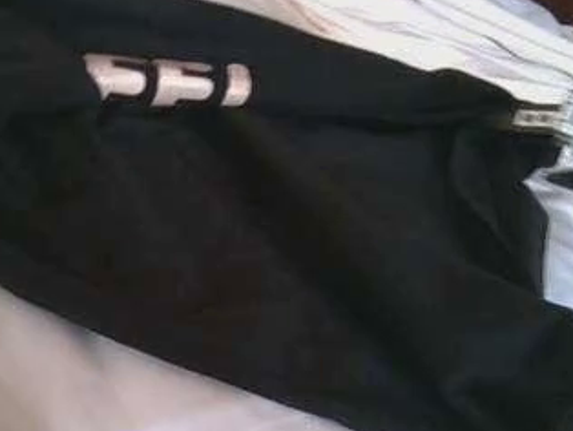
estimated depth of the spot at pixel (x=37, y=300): 8.9 in
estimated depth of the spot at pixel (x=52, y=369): 8.2 in
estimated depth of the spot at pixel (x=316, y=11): 33.0 in
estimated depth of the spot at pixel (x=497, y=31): 36.4 in
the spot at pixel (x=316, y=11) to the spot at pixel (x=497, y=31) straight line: 9.0 in
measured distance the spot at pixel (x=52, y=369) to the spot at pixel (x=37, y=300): 1.1 in
